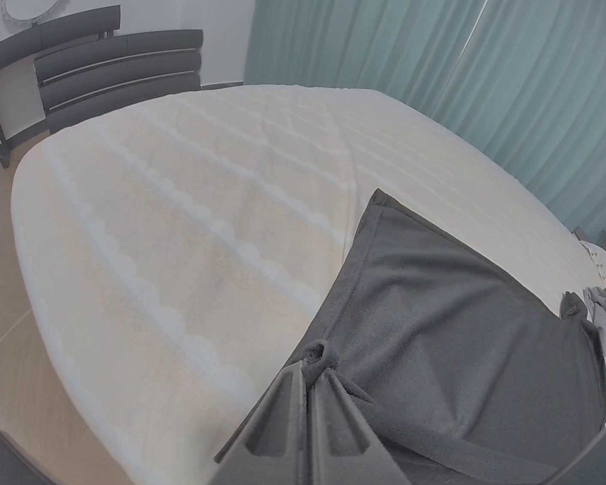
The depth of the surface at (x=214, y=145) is 0.267 metres.
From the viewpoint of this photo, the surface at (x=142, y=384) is 0.097 metres away.
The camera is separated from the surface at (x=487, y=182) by 0.526 metres.
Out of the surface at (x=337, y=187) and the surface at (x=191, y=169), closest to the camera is the surface at (x=191, y=169).
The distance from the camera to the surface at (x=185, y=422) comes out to 0.091 metres.
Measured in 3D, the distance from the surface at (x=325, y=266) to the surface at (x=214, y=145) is 0.215 metres.
